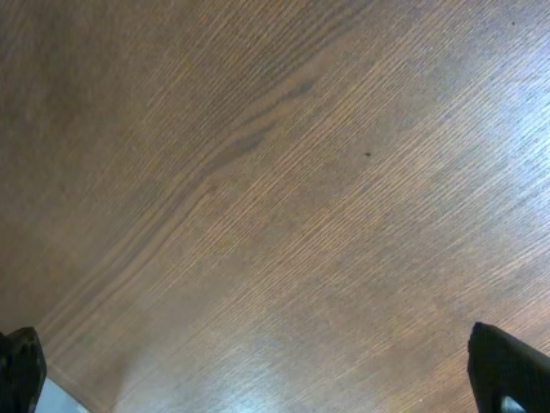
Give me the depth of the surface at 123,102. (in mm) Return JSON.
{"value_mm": 280}
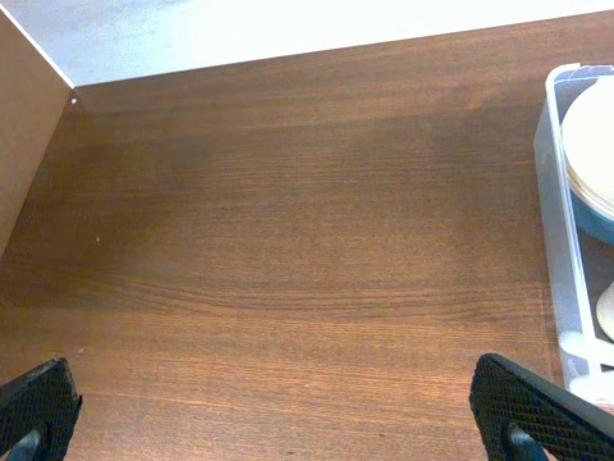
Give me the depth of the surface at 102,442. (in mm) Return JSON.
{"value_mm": 441}
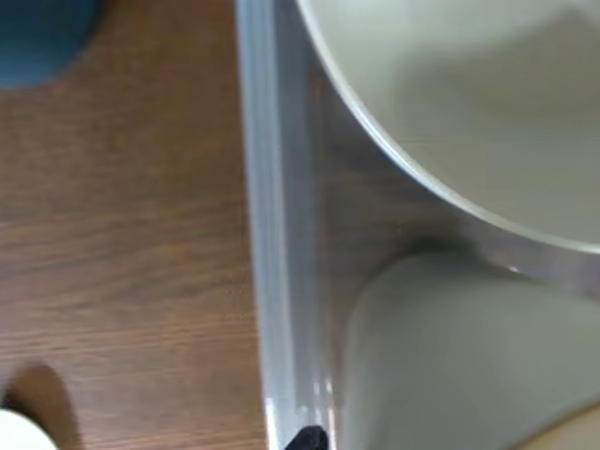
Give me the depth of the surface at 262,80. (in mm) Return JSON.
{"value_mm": 230}
